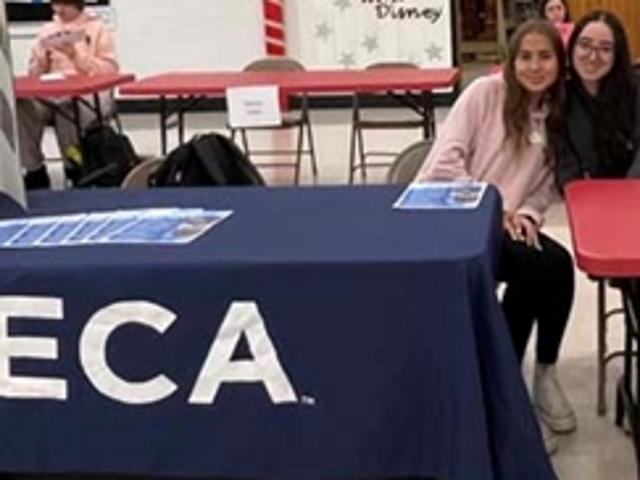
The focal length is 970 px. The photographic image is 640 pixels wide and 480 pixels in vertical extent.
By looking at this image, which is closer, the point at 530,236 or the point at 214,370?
the point at 214,370

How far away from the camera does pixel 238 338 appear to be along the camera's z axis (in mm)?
2048

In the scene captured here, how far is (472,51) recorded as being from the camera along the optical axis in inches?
345

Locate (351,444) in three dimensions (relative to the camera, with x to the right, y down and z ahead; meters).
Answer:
(0.07, 0.42, 2.07)

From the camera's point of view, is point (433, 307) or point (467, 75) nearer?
point (433, 307)

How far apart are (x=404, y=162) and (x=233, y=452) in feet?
3.89

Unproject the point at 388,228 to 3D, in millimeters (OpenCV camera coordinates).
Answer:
(153, -26, 2159)

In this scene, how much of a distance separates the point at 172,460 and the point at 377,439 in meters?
0.44

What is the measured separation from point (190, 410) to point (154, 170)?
3.81 feet

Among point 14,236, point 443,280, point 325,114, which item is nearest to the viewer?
point 443,280

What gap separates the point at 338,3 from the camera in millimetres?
7980

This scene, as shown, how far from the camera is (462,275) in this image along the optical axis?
6.20ft

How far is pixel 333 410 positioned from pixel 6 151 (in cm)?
119

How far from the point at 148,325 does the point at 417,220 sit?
1.97 ft

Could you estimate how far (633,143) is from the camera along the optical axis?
2.59 meters

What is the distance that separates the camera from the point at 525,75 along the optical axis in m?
2.59

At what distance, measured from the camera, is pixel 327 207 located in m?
2.40

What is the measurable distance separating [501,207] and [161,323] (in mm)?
876

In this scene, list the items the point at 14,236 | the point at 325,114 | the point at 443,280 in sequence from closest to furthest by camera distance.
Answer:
the point at 443,280
the point at 14,236
the point at 325,114

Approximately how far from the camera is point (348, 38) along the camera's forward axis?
26.4 feet

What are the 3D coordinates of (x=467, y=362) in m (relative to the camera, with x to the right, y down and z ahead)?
(0.29, 0.24, 1.91)

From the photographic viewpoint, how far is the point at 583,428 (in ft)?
8.64

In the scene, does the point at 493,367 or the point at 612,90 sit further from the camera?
the point at 612,90
